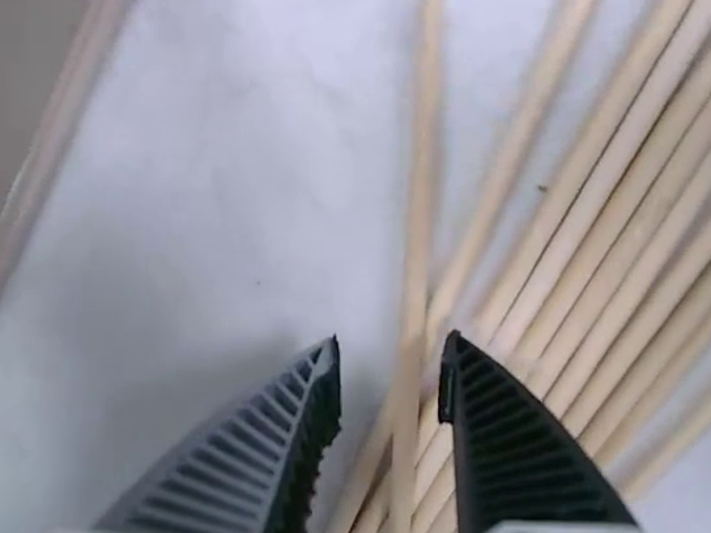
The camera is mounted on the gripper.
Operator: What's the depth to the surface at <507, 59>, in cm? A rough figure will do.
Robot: Its depth is about 12 centimetres.
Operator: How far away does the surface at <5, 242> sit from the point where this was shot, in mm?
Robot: 138 millimetres or so.
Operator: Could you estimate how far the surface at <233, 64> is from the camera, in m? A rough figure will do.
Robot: Looks like 0.12 metres.
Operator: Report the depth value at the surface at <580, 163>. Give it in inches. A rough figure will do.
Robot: Its depth is about 5 inches.
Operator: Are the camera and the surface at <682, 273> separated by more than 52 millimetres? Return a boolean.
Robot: true
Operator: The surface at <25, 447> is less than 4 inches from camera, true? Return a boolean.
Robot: false
